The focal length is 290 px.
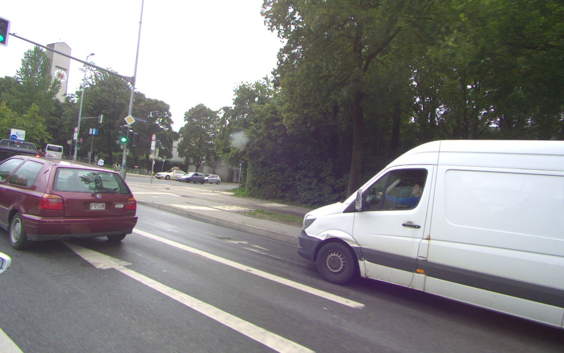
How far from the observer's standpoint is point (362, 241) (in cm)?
478

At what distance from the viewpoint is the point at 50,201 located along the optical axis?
4102 millimetres

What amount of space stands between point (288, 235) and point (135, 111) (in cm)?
4481

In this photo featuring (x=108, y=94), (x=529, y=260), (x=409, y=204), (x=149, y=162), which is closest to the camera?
(x=529, y=260)

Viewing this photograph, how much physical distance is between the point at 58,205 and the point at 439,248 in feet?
17.8

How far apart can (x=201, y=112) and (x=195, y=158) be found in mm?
7825

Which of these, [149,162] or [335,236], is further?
[149,162]

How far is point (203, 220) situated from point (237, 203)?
6390mm

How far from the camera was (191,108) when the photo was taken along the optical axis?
52625 mm

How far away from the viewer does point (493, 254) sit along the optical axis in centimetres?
388

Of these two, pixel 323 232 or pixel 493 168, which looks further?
pixel 323 232

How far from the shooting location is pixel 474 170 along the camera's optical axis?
4.18m

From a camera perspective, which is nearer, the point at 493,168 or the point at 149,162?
the point at 493,168

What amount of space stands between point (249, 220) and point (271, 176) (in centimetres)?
898

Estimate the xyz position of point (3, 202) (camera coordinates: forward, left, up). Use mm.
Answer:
(4641, 4480, -285)

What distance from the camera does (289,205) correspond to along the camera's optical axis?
1801 centimetres

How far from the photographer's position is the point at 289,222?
1179 cm

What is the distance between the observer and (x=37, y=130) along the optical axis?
39.3 metres

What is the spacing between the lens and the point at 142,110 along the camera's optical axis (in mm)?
45283

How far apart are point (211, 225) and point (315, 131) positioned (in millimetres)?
9295

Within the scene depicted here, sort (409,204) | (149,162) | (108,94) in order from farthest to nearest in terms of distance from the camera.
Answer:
(149,162)
(108,94)
(409,204)

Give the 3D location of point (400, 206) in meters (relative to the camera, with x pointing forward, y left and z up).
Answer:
(4.54, -1.84, -0.34)

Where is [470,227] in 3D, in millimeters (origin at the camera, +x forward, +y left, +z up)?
(4053, -2615, -583)
